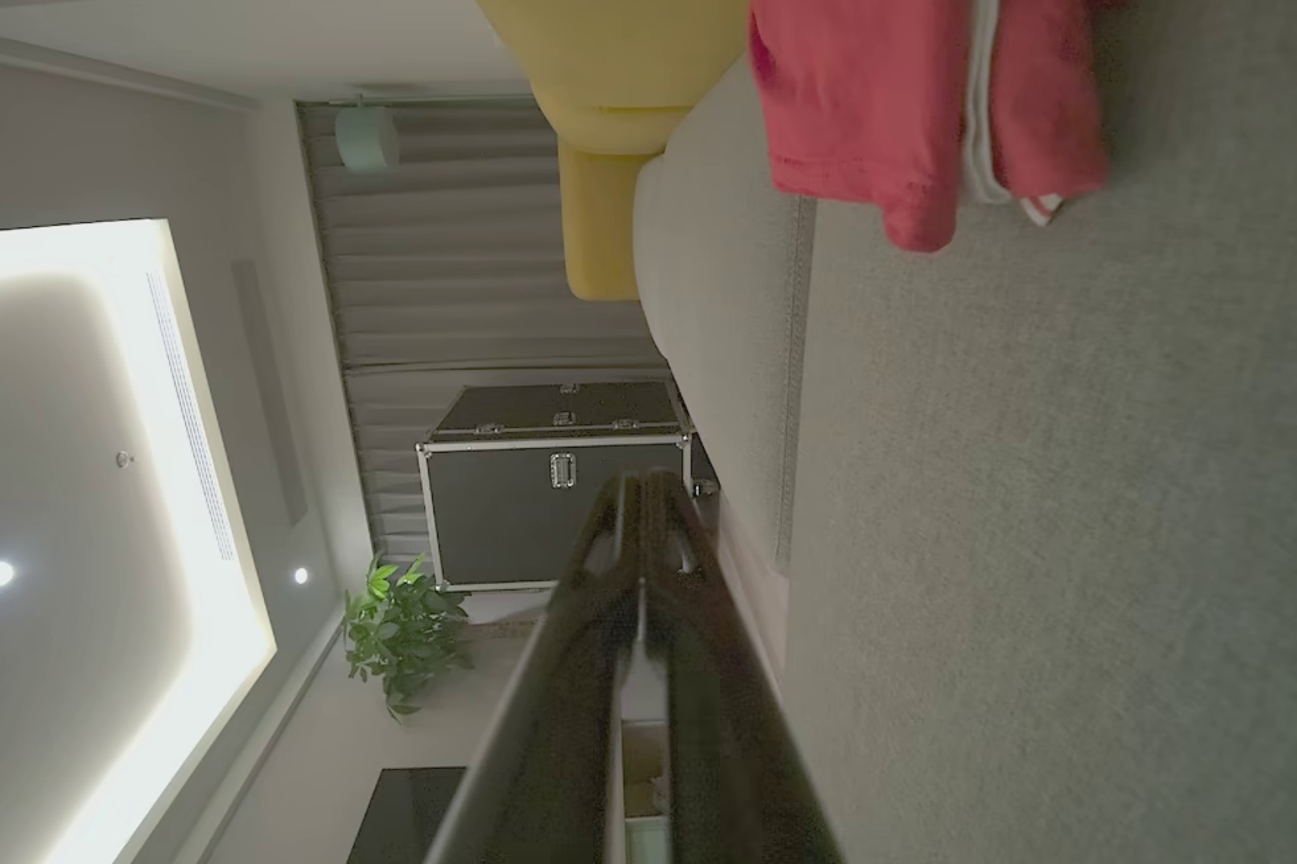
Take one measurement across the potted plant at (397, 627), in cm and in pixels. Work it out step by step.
Actual size ≈ 62.2 cm
Opposite edges: (361, 592), (444, 674)
Apparent size = √((444 − 361)² + (674 − 592)²) = 117 px
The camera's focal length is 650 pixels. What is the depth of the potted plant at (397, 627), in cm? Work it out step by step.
Distance from the camera = focal length × actual size ÷ apparent size = 650 × 62.2 ÷ 117 = 345.6 cm
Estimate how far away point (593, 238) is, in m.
2.703
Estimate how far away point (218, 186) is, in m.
3.045
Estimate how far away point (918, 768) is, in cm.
23.4
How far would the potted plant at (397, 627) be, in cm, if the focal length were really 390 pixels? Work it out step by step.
Distance from the camera = focal length × actual size ÷ apparent size = 390 × 62.2 ÷ 117 = 207.3 cm
